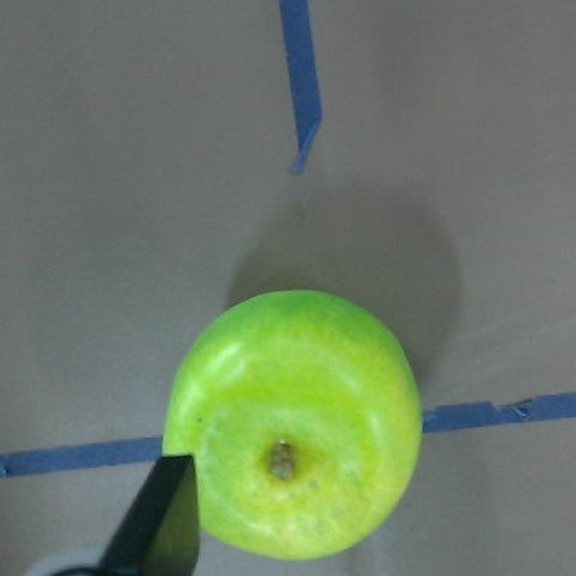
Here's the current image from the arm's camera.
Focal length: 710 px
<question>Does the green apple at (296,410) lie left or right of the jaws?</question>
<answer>Left.</answer>
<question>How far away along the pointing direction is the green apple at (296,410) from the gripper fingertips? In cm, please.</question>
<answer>~4.5 centimeters.</answer>
